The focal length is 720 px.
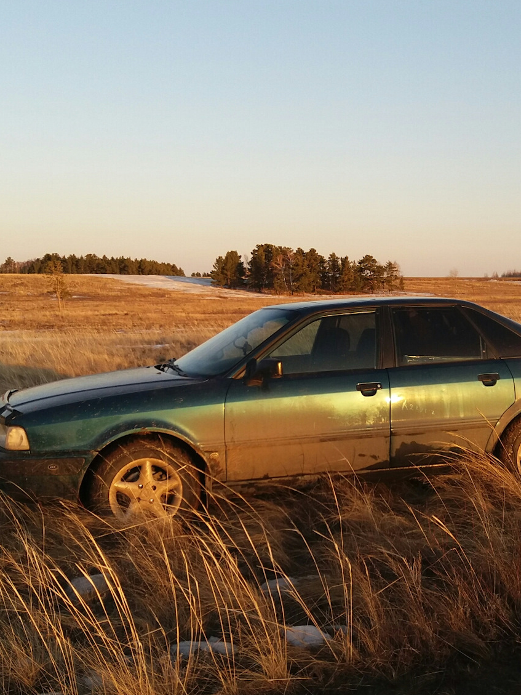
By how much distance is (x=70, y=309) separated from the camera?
42481 mm

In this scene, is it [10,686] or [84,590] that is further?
[84,590]

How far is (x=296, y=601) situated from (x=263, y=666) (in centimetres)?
79

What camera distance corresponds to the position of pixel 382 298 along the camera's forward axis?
550 centimetres

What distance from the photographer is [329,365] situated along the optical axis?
5120 mm

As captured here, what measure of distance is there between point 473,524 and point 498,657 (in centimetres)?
131

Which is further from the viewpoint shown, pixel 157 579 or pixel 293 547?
pixel 293 547

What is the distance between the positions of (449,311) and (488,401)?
760mm

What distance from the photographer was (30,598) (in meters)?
3.72

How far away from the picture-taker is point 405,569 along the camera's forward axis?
3.66 metres

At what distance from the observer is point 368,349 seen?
520 centimetres

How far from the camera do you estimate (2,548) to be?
442cm

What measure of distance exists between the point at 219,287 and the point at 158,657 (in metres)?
75.0

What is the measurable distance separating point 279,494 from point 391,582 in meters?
1.80

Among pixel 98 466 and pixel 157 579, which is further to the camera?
pixel 98 466

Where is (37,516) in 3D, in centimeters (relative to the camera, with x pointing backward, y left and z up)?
(-499, 148, -113)

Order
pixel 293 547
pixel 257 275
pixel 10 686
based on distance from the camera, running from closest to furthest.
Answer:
pixel 10 686 → pixel 293 547 → pixel 257 275

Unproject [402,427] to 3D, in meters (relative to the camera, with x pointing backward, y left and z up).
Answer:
(-5.02, -1.01, -0.57)

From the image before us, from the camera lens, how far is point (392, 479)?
16.8 ft

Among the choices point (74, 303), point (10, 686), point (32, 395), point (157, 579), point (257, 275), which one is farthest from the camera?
point (257, 275)

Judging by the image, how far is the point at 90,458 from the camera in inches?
189

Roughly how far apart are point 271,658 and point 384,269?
69.8 metres

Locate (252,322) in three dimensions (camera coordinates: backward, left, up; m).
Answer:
(-5.78, 0.06, 0.20)
